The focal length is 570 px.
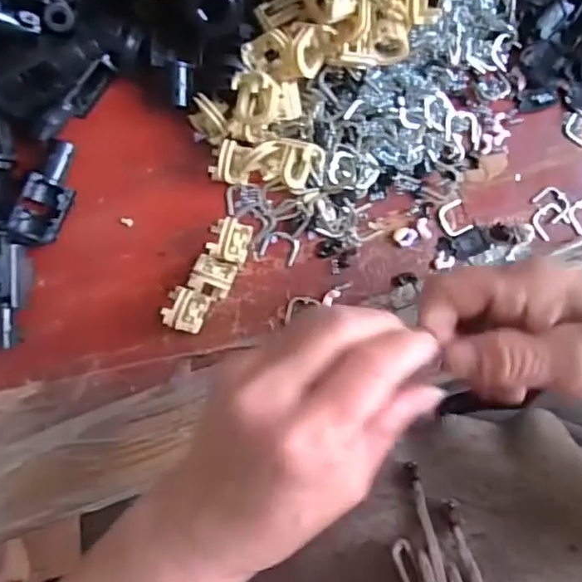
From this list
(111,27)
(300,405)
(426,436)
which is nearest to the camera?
(300,405)

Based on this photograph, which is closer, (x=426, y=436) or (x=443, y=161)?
(x=443, y=161)

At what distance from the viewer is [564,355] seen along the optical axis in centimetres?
20.3

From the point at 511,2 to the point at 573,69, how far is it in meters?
0.05

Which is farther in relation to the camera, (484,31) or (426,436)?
(426,436)

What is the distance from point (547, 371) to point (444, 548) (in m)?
0.13

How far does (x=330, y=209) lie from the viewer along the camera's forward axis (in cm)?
31.3

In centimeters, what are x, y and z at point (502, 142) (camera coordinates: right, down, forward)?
(12.1, -8.5, 31.1)

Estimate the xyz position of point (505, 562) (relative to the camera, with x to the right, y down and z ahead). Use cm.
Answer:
(10.6, 13.4, 28.0)

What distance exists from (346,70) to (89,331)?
0.19m

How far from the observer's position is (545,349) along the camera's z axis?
207 millimetres

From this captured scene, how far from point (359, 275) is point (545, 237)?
0.358 ft

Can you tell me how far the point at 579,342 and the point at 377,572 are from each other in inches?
6.66

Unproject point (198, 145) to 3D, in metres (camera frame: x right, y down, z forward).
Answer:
(-0.049, -0.079, 0.314)

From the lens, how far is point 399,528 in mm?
311

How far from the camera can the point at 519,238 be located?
1.024 feet

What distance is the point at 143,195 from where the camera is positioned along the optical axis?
0.32m

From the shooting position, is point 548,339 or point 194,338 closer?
point 548,339

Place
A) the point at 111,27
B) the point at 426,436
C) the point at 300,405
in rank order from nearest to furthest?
the point at 300,405
the point at 111,27
the point at 426,436

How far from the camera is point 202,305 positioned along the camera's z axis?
0.31 m

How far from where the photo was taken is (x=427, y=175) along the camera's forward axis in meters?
0.31

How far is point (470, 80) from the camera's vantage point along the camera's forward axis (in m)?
0.31

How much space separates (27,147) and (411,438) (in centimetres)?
27.2
